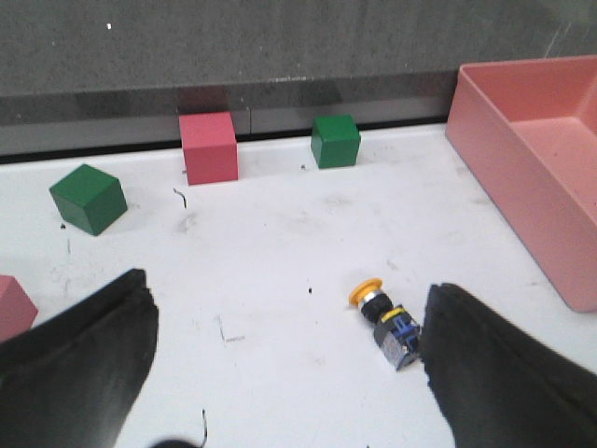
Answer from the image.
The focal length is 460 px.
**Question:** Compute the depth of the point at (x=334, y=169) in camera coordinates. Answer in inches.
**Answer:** 22.7

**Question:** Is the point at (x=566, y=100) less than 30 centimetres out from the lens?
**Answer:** No.

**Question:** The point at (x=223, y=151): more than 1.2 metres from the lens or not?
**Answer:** No.

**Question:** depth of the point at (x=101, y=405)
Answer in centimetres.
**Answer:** 8.6

